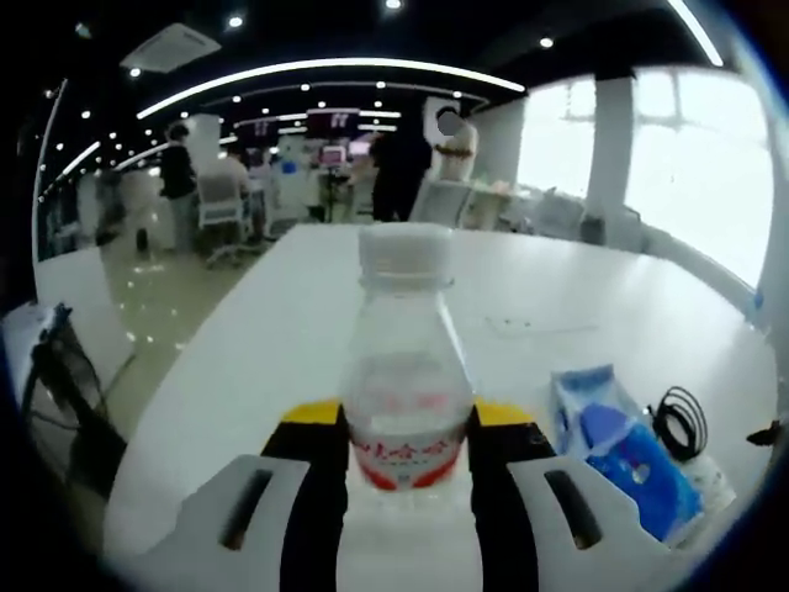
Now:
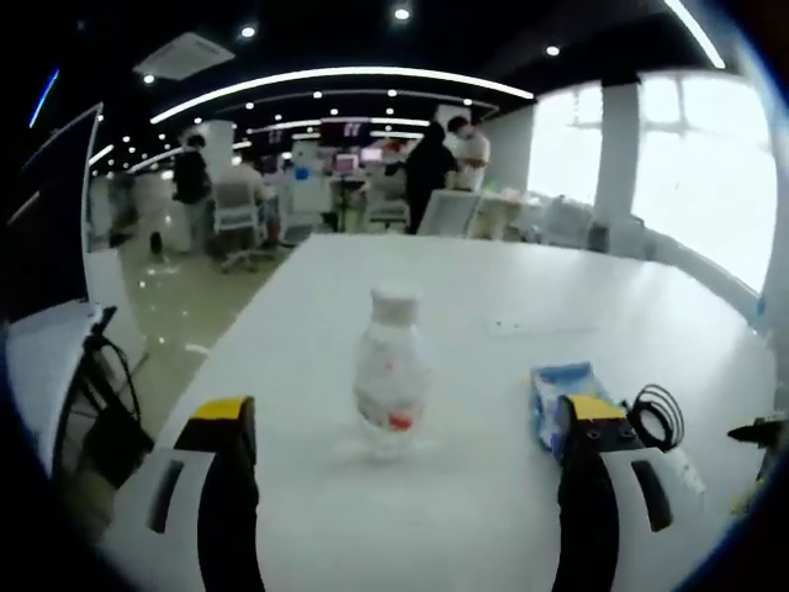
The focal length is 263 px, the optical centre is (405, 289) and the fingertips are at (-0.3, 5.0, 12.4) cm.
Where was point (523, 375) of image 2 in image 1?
[541, 381]
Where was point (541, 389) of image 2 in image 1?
[564, 398]
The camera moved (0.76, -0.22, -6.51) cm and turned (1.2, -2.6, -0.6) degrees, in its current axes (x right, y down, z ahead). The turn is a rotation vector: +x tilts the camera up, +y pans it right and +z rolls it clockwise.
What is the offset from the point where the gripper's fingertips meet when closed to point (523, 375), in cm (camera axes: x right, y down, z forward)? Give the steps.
Same point in image 1: (541, 381)
Lens distortion: too large to triangulate
Estimated depth ≈ 32.0 cm
Right of the camera ≈ 16.2 cm
Down from the camera ≈ 11.9 cm
Offset = (right, down, depth) - fingertips = (16.2, 11.9, 32.0) - (-0.3, 5.0, 12.4) = (16.5, 6.9, 19.6) cm
Would the fingertips close on that exact spot? no
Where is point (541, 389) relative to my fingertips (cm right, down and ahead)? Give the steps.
Same point in image 1: (564, 398)
Lens distortion: too large to triangulate
Estimated depth ≈ 28.0 cm
Right of the camera ≈ 17.2 cm
Down from the camera ≈ 12.6 cm
Offset = (right, down, depth) - fingertips = (17.2, 12.6, 28.0) - (-0.3, 5.0, 12.4) = (17.5, 7.6, 15.6) cm
Would the fingertips close on that exact spot? no
